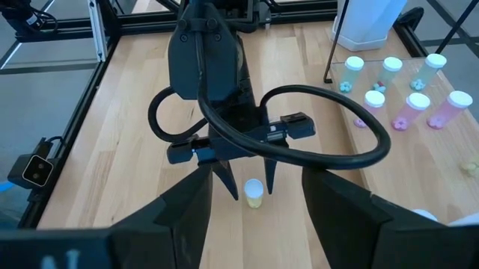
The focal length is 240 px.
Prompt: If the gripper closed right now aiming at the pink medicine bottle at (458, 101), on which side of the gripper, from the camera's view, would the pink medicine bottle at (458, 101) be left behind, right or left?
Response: Right

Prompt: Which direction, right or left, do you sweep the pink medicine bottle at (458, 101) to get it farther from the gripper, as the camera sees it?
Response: Right

